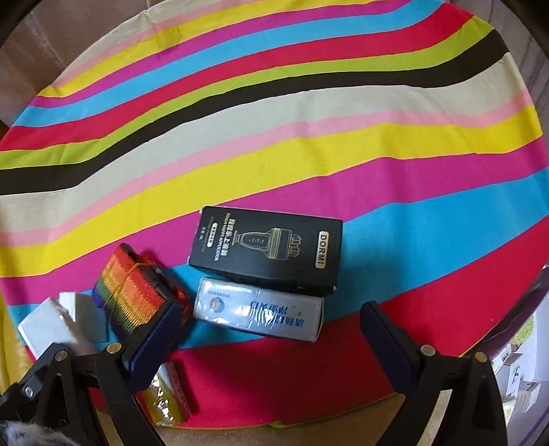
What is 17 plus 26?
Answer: 17 plus 26 is 43.
What is the Euclidean distance between the white-and-blue box @ (259, 310) and pixel (183, 140)?
Answer: 7.8 in
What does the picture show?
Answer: Several small packages lie on a brightly striped cloth, with black gripper fingers at the lower edge of the view.
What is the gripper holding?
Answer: The gripper doesn't appear to be holding anything; its fingers are open.
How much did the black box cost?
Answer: I can't tell its price from the photo.
